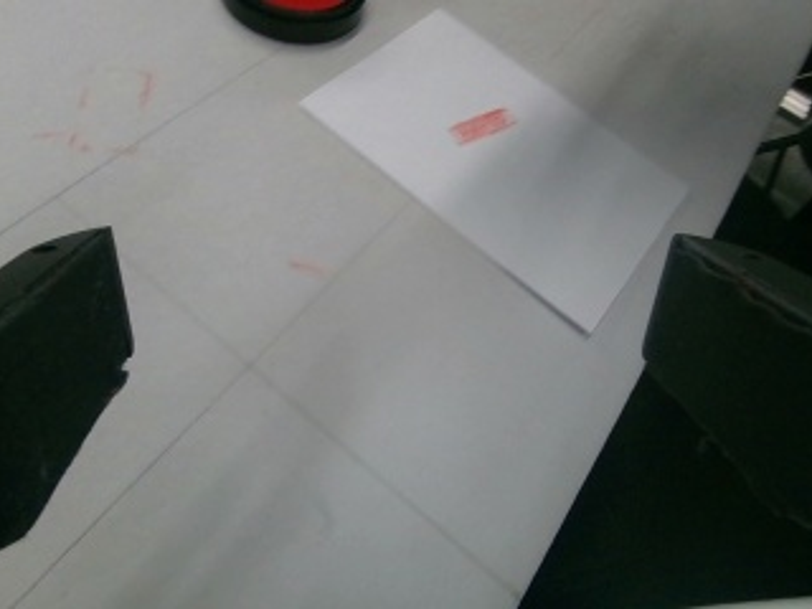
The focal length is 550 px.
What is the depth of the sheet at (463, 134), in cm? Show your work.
Physical size ≈ 14.8 cm
Edge pixels: (362, 61), (638, 260)
Apparent size = √((638 - 362)² + (260 - 61)²) = 340 px
Depth = focal length × physical size / apparent size = 550 × 14.8 / 340 = 23.9 cm
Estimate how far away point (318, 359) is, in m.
0.183
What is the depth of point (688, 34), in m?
0.310
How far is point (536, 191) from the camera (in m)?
0.234
